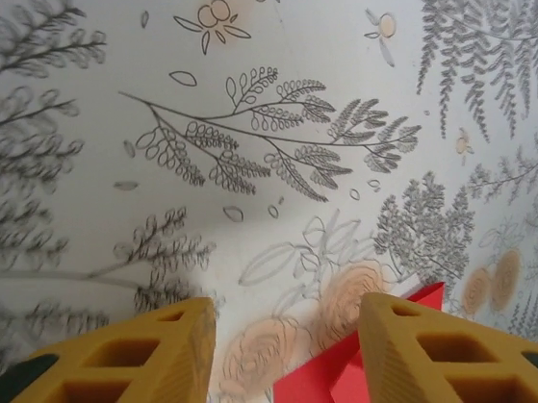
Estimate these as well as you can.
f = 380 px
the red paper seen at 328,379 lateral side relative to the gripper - right
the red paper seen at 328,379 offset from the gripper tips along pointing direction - 23 mm
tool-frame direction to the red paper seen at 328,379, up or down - down
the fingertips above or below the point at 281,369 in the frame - above
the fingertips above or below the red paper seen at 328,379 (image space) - above
